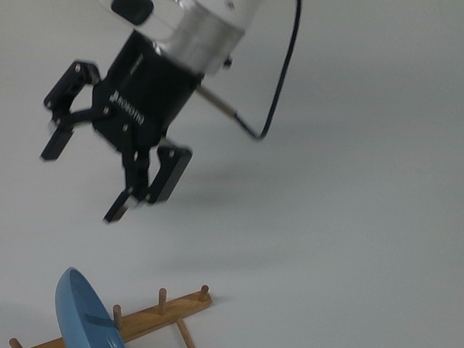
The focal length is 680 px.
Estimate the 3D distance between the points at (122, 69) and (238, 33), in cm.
10.2
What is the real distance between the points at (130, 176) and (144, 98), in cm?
7.7
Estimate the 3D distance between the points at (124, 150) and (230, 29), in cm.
14.2
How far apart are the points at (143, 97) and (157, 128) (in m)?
0.035
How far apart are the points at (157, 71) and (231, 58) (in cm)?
7.8
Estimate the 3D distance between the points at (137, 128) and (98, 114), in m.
0.039
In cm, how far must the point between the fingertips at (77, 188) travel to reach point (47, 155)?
4.4
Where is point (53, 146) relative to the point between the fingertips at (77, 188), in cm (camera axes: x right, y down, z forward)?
-2.4, -4.1, -0.1
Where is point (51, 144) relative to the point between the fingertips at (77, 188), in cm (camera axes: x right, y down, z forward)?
-2.5, -4.2, -0.6
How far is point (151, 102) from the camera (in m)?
0.578
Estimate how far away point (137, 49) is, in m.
0.568
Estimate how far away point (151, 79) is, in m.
0.569
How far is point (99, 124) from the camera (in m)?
0.625
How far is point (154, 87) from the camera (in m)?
0.571
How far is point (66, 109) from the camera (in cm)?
65.4
